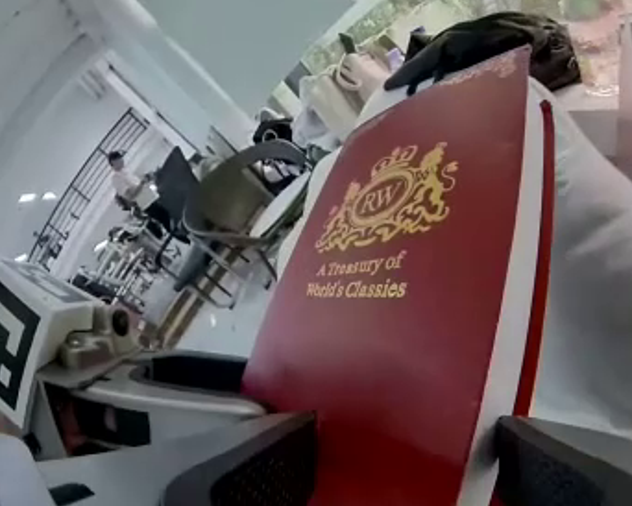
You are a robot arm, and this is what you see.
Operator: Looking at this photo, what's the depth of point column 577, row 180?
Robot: About 7.2 in
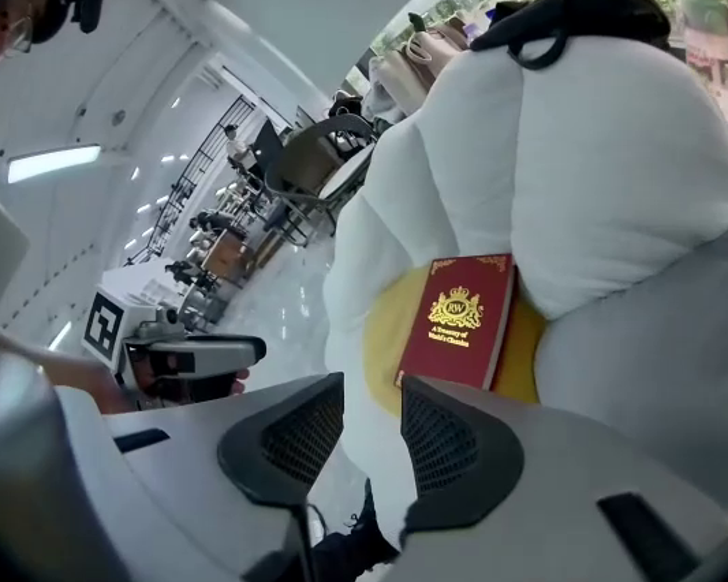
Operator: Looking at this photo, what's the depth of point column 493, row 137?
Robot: About 7.6 in
